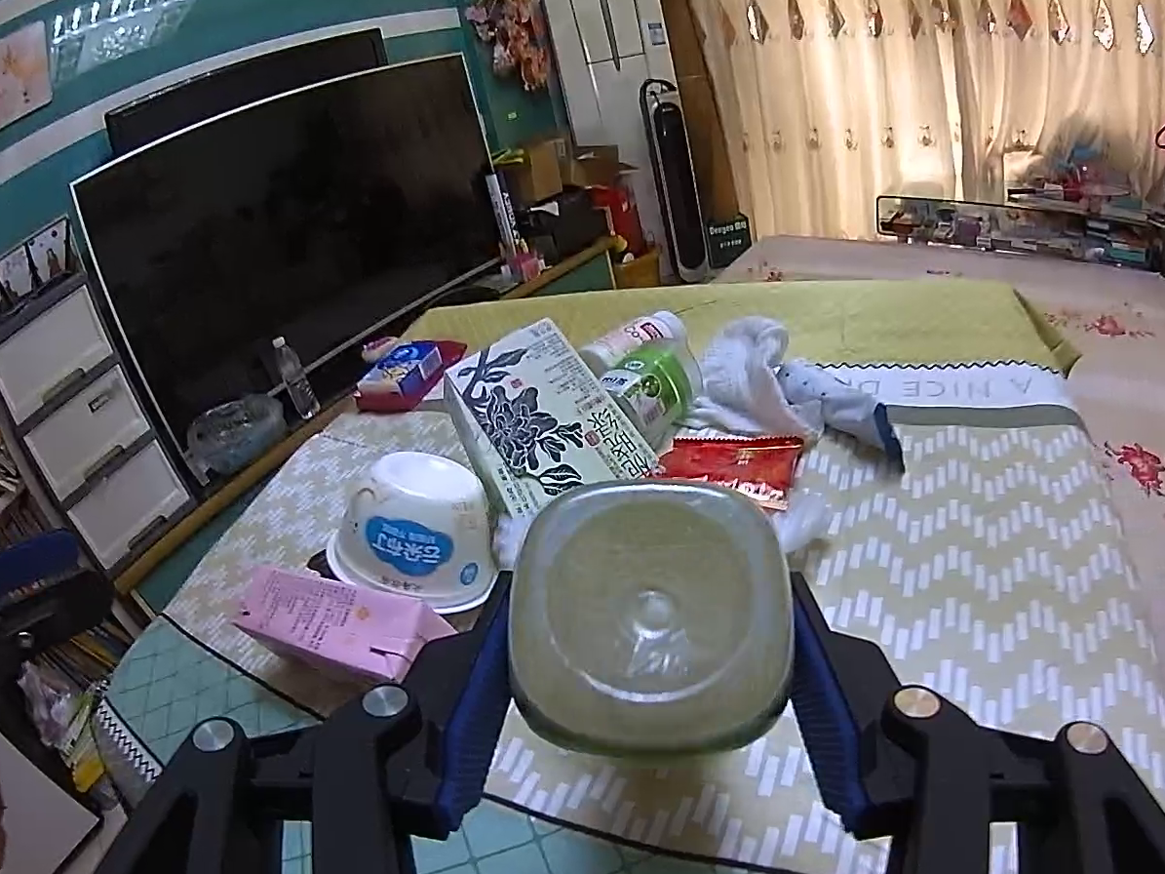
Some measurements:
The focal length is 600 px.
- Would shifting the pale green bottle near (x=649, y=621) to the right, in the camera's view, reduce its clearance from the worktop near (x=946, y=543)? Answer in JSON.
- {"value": "yes"}
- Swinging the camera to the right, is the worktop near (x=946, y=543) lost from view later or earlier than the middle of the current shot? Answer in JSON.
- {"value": "later"}
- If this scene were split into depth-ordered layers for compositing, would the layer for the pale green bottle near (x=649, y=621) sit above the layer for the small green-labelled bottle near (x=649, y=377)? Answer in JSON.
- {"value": "yes"}
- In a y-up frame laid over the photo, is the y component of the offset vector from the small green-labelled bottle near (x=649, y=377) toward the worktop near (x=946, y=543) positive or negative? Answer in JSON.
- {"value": "negative"}
